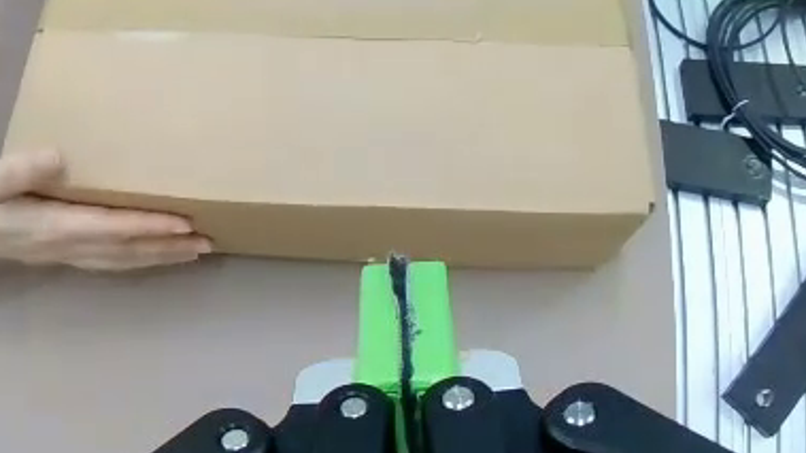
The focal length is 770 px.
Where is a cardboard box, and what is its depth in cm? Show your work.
Position in the image: (326, 56)
Opposite edges: (34, 43), (640, 67)
Span in the image = √((640 - 34)² + (67 - 43)²) = 606 px
Actual span ≈ 36.1 cm
Depth = focal length × actual span / span in the image = 770 × 36.1 / 606 = 45.9 cm
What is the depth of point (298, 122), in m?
0.413
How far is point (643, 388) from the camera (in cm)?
43.2
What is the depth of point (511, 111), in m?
0.410
